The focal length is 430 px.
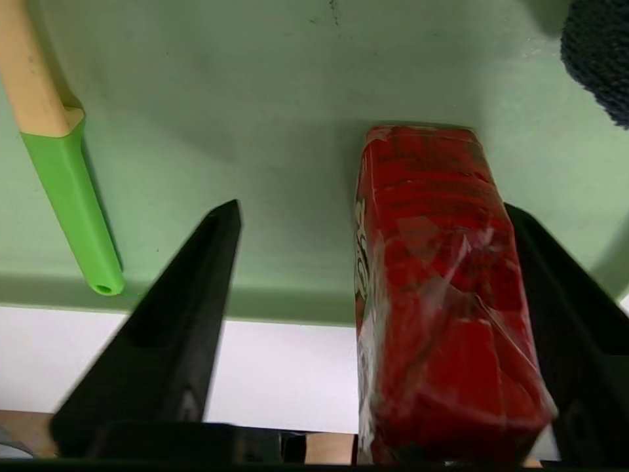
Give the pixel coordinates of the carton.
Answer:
(444, 295)

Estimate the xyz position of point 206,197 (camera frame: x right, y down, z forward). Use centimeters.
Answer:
(-3.8, -1.3, 15.2)

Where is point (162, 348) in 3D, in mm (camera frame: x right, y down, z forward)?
(-28, 21, 80)

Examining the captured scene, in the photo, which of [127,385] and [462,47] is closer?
[127,385]

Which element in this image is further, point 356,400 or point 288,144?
point 356,400

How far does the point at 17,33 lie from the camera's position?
11.3cm

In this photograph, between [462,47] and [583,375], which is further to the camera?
[462,47]

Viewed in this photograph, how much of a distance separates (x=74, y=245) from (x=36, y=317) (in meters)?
0.08

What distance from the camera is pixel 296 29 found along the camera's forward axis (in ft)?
0.37

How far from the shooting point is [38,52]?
0.12m

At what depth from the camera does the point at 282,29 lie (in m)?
0.11

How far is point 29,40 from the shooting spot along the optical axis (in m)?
0.12

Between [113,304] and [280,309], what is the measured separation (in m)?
0.07

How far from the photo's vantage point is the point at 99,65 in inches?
4.86

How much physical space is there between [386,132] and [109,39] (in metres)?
0.08

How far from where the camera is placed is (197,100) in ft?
0.42

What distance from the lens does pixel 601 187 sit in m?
0.14

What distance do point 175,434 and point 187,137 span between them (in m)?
0.10
